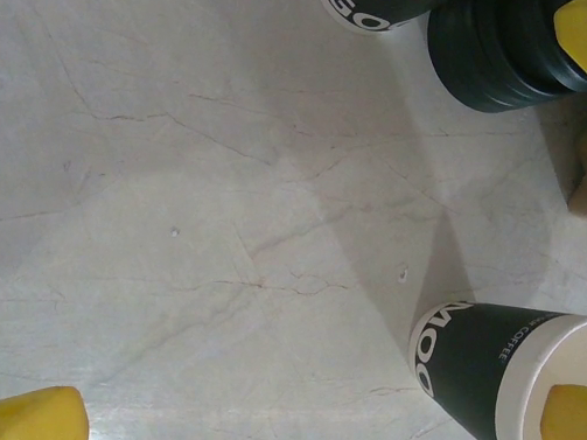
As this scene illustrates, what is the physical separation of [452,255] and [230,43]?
182 mm

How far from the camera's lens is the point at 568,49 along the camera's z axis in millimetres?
190

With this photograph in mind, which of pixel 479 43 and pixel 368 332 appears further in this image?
pixel 368 332

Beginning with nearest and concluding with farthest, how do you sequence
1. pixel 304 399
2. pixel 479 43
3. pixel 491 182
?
pixel 479 43
pixel 304 399
pixel 491 182

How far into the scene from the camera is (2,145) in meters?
0.222

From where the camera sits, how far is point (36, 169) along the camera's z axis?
0.226 meters

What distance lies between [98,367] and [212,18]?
0.191 m

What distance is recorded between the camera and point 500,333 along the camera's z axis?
0.682 feet

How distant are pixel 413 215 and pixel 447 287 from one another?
2.05 inches

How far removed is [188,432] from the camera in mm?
244

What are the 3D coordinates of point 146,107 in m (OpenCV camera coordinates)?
(-0.075, -0.057, 0.239)

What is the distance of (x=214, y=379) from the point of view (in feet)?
0.813

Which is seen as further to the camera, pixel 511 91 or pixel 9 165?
pixel 511 91

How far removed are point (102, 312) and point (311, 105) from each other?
15.7cm

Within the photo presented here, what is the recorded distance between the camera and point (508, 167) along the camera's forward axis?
0.977 ft

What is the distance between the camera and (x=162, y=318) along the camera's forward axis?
0.241 metres

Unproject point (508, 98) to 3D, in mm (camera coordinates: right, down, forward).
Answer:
(122, -69, 258)

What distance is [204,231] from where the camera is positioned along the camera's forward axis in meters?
0.246

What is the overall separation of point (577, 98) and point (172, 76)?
0.884 ft

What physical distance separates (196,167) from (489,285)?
199 millimetres

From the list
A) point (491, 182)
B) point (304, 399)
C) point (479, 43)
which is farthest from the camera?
point (491, 182)

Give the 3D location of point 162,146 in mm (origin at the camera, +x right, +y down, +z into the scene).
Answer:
(-67, -38, 241)

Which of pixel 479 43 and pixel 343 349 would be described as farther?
pixel 343 349
